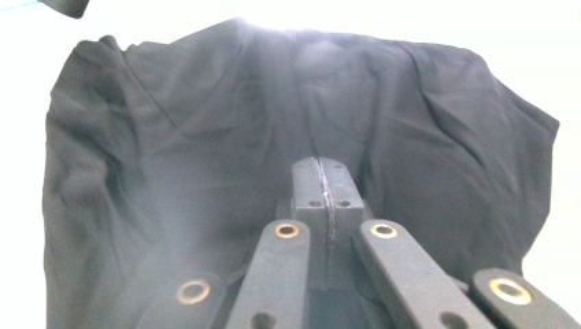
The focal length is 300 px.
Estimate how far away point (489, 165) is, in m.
0.169
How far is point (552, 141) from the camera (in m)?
0.181
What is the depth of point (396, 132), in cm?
18.3
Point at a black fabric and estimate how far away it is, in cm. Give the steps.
Pixel: (187, 119)
Endpoints: (46, 177), (550, 165)
Size in the image = sqrt((550 - 46)^2 + (177 - 165)^2) = 504 px
Real size: about 28.4 cm
Distance = focal length * real size / size in the image = 300 * 28.4 / 504 = 16.9 cm
